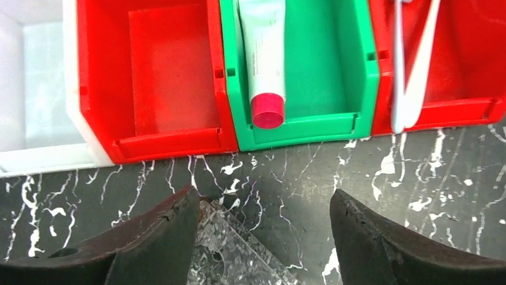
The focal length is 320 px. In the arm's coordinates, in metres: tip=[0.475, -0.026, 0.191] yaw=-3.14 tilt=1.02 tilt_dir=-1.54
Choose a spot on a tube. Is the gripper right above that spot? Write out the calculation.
Tube: at (262, 6)
Going straight down, the gripper lands at: (272, 199)
Error right in the image ~ -0.011 m
Error up in the image ~ 0.192 m
Image right, in the arm's axes = (cos(yaw), sin(yaw)) = (cos(-3.14), sin(-3.14)) = (-1.000, -0.002)
Image up, in the arm's axes = (-sin(yaw), cos(yaw)) = (0.002, -1.000)
Move = error right * image right + error up * image up = -0.011 * (-1.000, -0.002) + 0.192 * (0.002, -1.000) = (0.011, -0.192) m
Goal = tip + move = (0.475, -0.026) + (0.011, -0.192) = (0.486, -0.218) m
Distance to move = sqrt(0.011**2 + (-0.192)**2) = 0.192 m
Lined up (within 0.02 m)? 0.192 >= 0.02, so no
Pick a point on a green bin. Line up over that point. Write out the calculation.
Green bin: at (332, 65)
Going straight down, the gripper lands at: (272, 199)
Error right in the image ~ 0.060 m
Error up in the image ~ 0.135 m
Image right, in the arm's axes = (cos(yaw), sin(yaw)) = (cos(-3.14), sin(-3.14)) = (-1.000, -0.002)
Image up, in the arm's axes = (-sin(yaw), cos(yaw)) = (0.002, -1.000)
Move = error right * image right + error up * image up = 0.060 * (-1.000, -0.002) + 0.135 * (0.002, -1.000) = (-0.060, -0.135) m
Goal = tip + move = (0.475, -0.026) + (-0.060, -0.135) = (0.415, -0.161) m
Distance to move = sqrt((-0.060)**2 + (-0.135)**2) = 0.148 m
Lined up before moving (within 0.02 m)? 0.148 >= 0.02, so no
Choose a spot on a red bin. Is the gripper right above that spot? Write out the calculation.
Red bin: at (154, 100)
Going straight down, the gripper lands at: (272, 199)
Error right in the image ~ -0.124 m
Error up in the image ~ 0.100 m
Image right, in the arm's axes = (cos(yaw), sin(yaw)) = (cos(-3.14), sin(-3.14)) = (-1.000, -0.002)
Image up, in the arm's axes = (-sin(yaw), cos(yaw)) = (0.002, -1.000)
Move = error right * image right + error up * image up = -0.124 * (-1.000, -0.002) + 0.100 * (0.002, -1.000) = (0.124, -0.100) m
Goal = tip + move = (0.475, -0.026) + (0.124, -0.100) = (0.599, -0.126) m
Distance to move = sqrt(0.124**2 + (-0.100)**2) = 0.159 m
Lined up (within 0.02 m)? 0.159 >= 0.02, so no
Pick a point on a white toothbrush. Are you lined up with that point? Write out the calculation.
White toothbrush: at (420, 78)
Going straight down, the gripper lands at: (272, 199)
Error right in the image ~ 0.132 m
Error up in the image ~ 0.106 m
Image right, in the arm's axes = (cos(yaw), sin(yaw)) = (cos(-3.14), sin(-3.14)) = (-1.000, -0.002)
Image up, in the arm's axes = (-sin(yaw), cos(yaw)) = (0.002, -1.000)
Move = error right * image right + error up * image up = 0.132 * (-1.000, -0.002) + 0.106 * (0.002, -1.000) = (-0.132, -0.106) m
Goal = tip + move = (0.475, -0.026) + (-0.132, -0.106) = (0.343, -0.132) m
Distance to move = sqrt((-0.132)**2 + (-0.106)**2) = 0.169 m
Lined up (within 0.02 m)? 0.169 >= 0.02, so no
